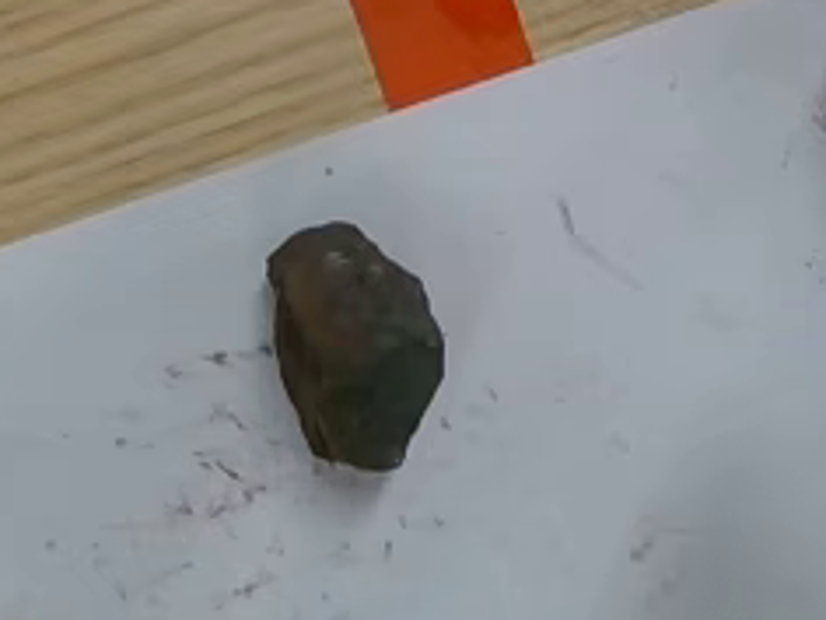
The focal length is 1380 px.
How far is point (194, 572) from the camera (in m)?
0.172
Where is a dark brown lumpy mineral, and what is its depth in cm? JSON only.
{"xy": [358, 338], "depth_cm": 15.6}
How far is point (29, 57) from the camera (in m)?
0.175
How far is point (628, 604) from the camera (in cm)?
17.4
